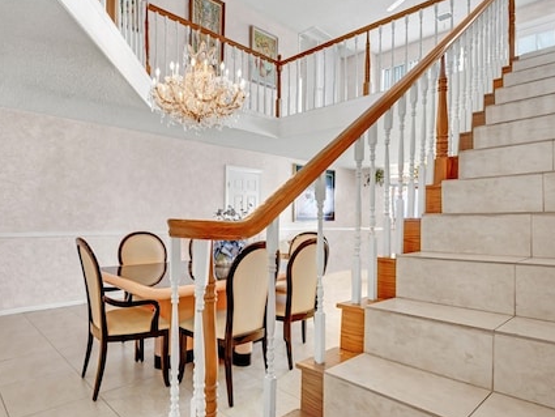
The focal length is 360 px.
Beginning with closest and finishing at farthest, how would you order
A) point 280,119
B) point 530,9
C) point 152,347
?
point 152,347
point 280,119
point 530,9

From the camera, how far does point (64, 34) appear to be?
2321mm

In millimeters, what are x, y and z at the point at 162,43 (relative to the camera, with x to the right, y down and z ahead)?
(-1625, -2285, 4811)

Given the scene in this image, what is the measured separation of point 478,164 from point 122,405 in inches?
102

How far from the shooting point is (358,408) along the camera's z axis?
1.24 metres

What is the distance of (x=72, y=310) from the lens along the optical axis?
3.97m

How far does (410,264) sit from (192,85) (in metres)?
2.33

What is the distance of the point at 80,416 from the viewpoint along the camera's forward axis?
1863 millimetres

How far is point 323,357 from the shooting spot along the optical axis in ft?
4.75

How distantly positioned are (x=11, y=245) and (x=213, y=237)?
13.0ft

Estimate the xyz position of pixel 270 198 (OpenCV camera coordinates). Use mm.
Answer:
(-32, -34, 1218)

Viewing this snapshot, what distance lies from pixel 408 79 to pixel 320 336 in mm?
1292

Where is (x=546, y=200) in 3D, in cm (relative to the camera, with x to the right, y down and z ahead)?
(122, -3, 186)

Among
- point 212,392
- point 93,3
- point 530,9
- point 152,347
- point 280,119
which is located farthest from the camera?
point 530,9

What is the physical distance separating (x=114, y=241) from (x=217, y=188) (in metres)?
2.02

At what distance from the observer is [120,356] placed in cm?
277

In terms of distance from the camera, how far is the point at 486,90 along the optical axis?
3.25m

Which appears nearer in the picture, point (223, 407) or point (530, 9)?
point (223, 407)

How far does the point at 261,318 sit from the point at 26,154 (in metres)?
3.53

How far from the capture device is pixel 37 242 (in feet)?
12.9

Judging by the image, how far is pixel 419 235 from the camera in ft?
6.49

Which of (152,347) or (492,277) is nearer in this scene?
(492,277)

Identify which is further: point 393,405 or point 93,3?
point 93,3
